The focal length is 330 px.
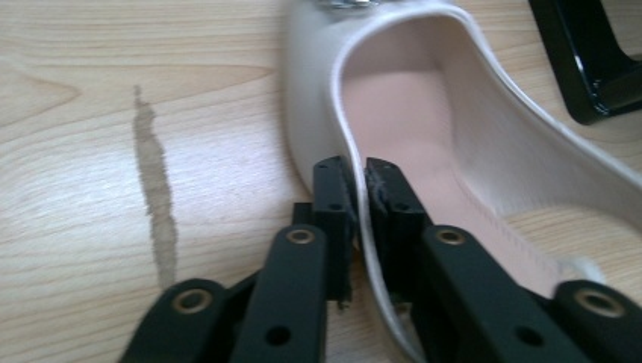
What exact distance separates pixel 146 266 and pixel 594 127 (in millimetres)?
238

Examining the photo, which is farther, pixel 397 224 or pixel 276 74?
pixel 276 74

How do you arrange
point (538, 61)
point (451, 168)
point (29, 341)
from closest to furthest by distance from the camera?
point (29, 341)
point (451, 168)
point (538, 61)

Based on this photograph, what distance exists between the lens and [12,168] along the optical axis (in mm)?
107

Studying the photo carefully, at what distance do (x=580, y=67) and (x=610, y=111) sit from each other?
2.9 cm

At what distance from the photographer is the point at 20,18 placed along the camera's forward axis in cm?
11.5

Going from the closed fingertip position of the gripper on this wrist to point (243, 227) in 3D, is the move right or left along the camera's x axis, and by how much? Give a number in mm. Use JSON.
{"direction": "left", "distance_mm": 39}

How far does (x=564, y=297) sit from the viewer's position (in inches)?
2.29

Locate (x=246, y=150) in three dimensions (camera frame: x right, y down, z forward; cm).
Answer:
(-3.0, -1.2, 12.9)

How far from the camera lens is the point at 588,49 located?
0.179 metres

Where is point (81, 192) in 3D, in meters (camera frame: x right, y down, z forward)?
(-0.082, 0.004, 0.111)

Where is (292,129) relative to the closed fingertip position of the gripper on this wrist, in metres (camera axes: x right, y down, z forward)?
(-0.021, -0.022, 0.016)

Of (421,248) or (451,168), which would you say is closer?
(421,248)

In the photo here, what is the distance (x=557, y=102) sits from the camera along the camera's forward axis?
183mm

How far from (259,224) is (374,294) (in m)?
0.057

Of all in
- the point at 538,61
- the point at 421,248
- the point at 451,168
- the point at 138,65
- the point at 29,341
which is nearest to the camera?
the point at 421,248

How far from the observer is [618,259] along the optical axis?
0.175m

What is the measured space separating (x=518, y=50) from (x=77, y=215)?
0.221 meters

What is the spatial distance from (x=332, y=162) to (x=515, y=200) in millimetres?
101

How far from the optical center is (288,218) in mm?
129

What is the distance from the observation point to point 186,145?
123 millimetres

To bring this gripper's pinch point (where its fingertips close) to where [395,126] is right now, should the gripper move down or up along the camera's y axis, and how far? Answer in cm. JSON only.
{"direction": "up", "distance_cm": 2.7}

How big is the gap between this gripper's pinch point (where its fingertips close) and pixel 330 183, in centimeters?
2.2

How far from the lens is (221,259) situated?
12.0 centimetres

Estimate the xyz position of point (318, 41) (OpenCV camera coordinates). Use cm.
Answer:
(-0.1, -5.0, 11.8)

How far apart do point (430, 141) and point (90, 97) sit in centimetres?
14.1

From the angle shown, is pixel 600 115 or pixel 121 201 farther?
pixel 600 115
